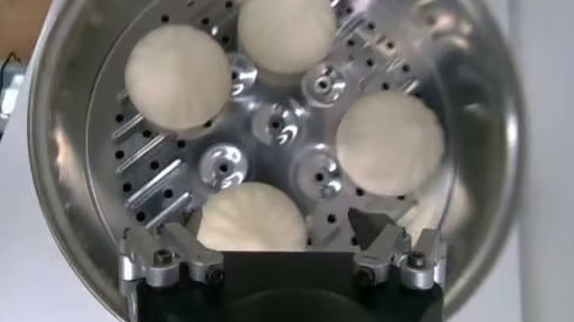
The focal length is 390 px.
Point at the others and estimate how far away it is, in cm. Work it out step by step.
Position in the image: (286, 22)
Endpoints: (238, 25), (335, 25)
Size in pixels = 335 - 238 = 97 px
Physical size ~ 7.2 cm
Distance from the camera = focal length * physical size / size in pixels = 390 * 7.2 / 97 = 28.9 cm
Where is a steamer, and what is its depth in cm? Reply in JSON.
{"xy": [67, 82], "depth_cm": 24.7}
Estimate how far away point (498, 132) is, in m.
0.236
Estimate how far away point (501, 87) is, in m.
0.237
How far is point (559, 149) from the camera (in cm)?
41.2
